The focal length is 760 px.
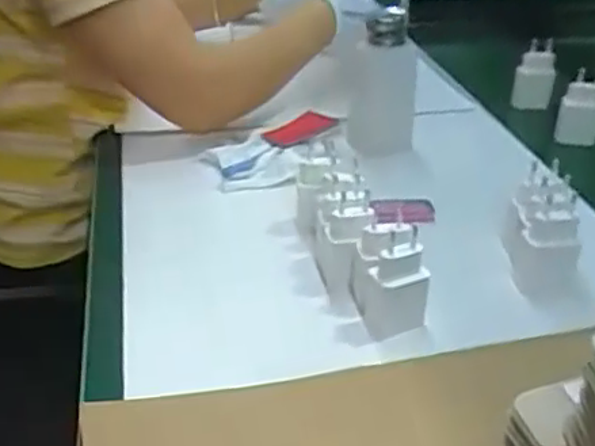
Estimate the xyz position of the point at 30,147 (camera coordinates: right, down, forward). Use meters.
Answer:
(-0.292, -0.083, 0.823)

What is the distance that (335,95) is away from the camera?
903 millimetres

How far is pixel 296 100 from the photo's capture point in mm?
897

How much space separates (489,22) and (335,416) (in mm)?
1031

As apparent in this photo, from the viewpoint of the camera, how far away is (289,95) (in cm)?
89.5

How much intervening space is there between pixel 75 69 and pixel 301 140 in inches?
9.71

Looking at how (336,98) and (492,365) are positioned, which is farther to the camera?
(336,98)

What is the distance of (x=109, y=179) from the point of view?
0.858m

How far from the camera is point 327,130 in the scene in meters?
0.813

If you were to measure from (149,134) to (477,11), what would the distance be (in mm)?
697

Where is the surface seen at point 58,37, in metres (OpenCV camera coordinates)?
(-0.237, -0.184, 0.761)

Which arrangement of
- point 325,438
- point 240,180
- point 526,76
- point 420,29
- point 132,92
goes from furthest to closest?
point 420,29, point 526,76, point 132,92, point 240,180, point 325,438

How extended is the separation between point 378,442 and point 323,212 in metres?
0.208

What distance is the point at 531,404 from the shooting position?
392 mm

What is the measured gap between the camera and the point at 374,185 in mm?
829

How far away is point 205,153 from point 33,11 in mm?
213

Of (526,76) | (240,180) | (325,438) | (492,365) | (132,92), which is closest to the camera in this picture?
(325,438)

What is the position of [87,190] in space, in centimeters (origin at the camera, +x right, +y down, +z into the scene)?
(-23.8, -3.7, 85.6)

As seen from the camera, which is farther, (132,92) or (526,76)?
(526,76)

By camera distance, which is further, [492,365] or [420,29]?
[420,29]

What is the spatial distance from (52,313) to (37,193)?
0.166 meters

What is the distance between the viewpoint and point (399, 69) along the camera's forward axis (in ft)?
2.691

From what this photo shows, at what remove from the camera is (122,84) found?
825 millimetres
